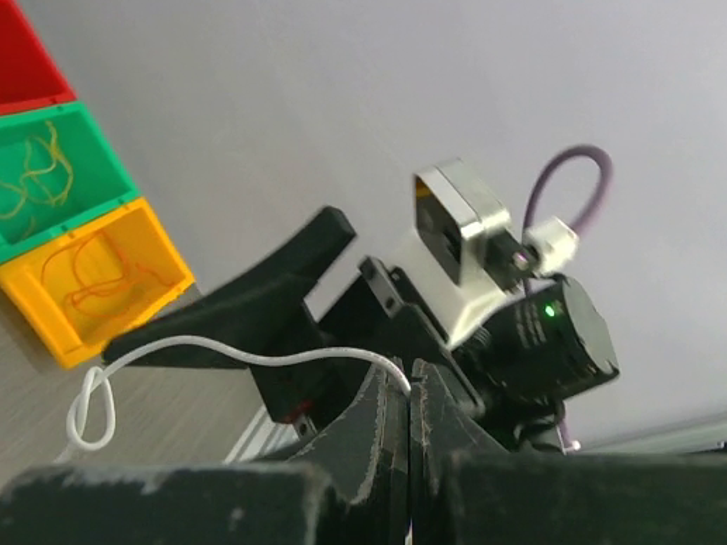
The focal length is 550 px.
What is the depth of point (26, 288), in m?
0.54
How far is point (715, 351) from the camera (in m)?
0.77
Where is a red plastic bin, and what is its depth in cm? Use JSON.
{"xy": [11, 73], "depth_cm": 60.1}
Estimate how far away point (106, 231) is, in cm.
67.4
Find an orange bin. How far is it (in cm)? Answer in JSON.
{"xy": [96, 281], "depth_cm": 65.5}
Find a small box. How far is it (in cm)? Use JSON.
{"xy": [73, 188], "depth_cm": 65.0}
